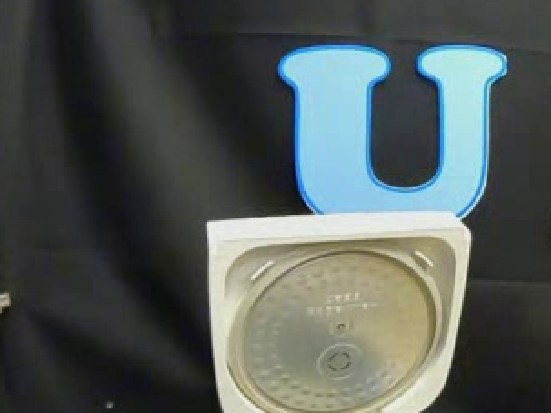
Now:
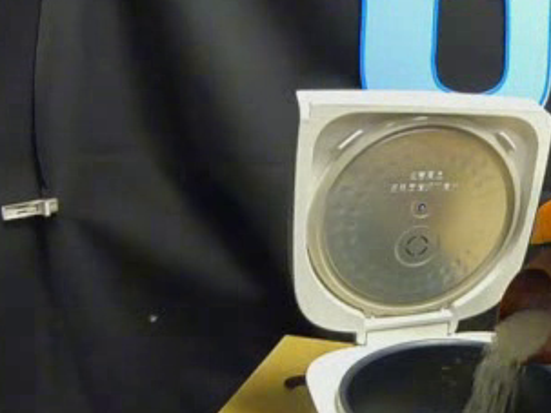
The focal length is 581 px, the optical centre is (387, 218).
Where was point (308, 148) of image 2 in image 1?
[220, 280]
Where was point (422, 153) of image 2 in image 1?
[337, 277]
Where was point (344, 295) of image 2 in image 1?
[271, 409]
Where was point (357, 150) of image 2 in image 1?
[270, 279]
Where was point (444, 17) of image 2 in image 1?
[378, 110]
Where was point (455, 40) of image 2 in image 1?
[389, 134]
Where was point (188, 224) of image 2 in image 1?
[136, 317]
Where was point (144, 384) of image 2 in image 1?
out of view
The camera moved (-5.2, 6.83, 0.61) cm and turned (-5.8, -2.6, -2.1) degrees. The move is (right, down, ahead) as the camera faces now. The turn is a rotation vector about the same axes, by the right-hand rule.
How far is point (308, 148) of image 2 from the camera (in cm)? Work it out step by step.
In image 1: (220, 280)
Lens distortion: too large to triangulate
Estimated depth ≈ 45.5 cm
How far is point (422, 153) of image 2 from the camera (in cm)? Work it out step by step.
In image 1: (337, 277)
Lens distortion: too large to triangulate
Estimated depth ≈ 49.1 cm
